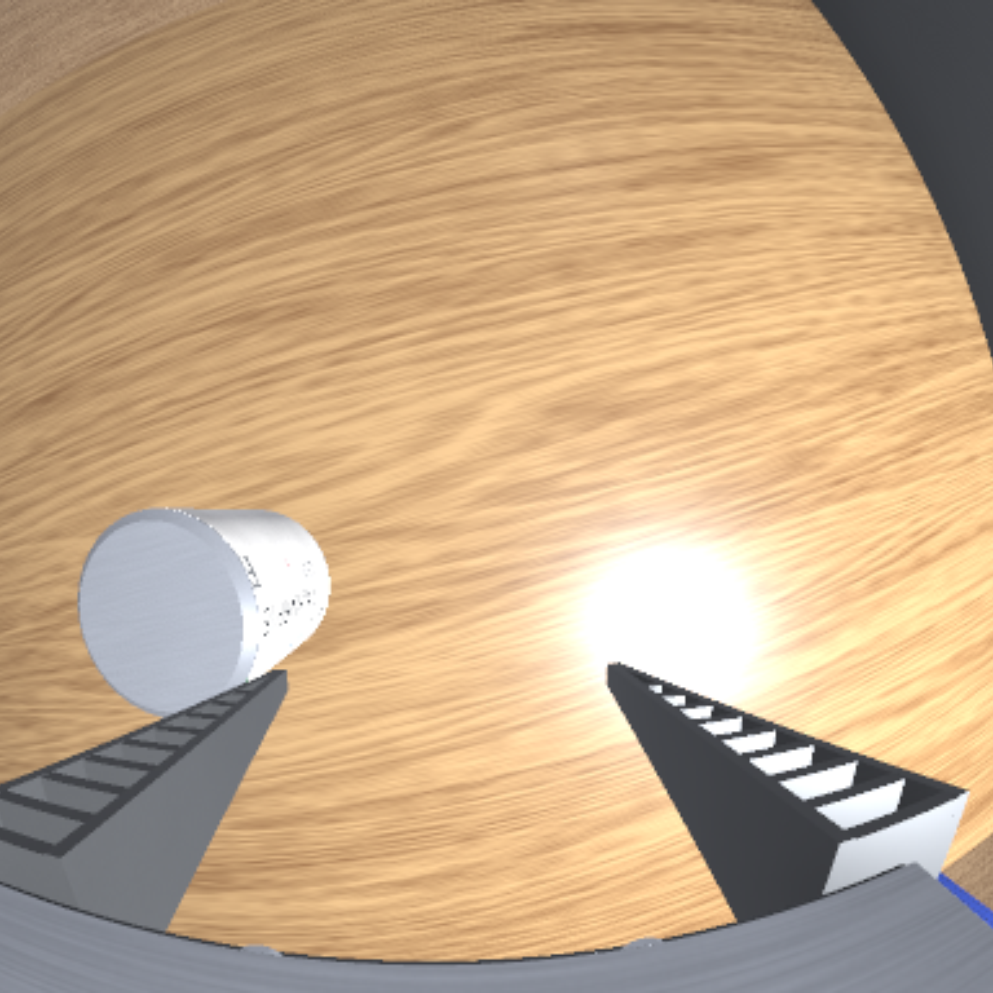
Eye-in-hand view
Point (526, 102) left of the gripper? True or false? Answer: false
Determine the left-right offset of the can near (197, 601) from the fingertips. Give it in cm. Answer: left by 8.0 cm
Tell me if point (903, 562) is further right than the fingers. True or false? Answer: true
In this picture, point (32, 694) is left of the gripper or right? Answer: left
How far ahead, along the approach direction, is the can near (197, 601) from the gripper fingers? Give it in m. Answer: 0.032 m
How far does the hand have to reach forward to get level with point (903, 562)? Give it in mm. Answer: 130 mm
